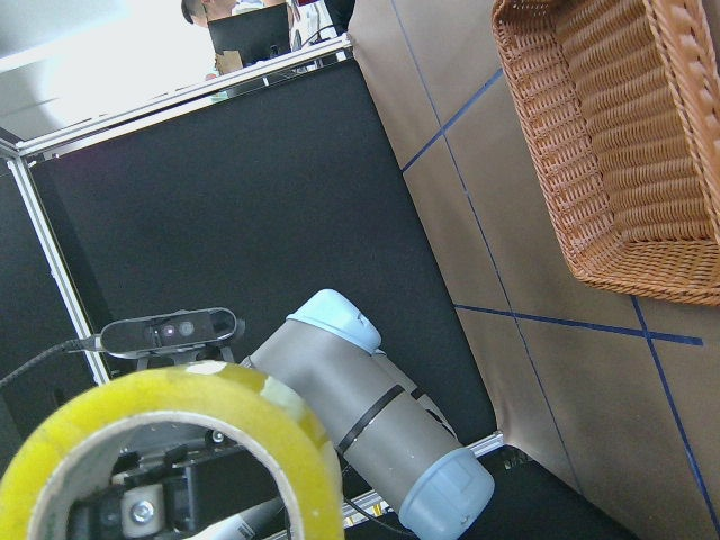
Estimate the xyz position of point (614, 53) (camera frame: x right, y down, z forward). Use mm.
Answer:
(253, -215, 518)

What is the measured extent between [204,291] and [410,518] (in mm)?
1095

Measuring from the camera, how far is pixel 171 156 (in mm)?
1380

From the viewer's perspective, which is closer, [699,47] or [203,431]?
[203,431]

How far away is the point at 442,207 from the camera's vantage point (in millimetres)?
1217

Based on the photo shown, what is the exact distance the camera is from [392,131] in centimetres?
136.9

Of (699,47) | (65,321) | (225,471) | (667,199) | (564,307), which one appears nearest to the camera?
(225,471)

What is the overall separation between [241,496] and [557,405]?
892 mm

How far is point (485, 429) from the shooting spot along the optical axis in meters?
1.449

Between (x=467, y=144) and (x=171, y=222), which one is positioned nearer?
(x=467, y=144)

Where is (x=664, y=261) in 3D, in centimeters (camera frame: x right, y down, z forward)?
(31.0, -0.7, 53.1)

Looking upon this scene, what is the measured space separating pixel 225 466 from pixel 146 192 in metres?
1.266

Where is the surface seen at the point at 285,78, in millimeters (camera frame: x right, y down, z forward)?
(-206, -515, 1407)

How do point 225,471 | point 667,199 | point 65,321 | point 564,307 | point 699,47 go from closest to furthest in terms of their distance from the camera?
point 225,471
point 699,47
point 667,199
point 564,307
point 65,321

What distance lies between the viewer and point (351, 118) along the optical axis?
142.7 cm

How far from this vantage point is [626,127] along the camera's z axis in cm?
54.2

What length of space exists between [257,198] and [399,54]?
0.542 meters

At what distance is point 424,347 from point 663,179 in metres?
0.980

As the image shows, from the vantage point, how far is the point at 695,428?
632mm

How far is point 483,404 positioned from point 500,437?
9.7 cm

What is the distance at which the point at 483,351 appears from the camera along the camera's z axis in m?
1.338

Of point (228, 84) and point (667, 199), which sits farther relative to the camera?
point (228, 84)

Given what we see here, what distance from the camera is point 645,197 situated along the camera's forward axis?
0.553 meters
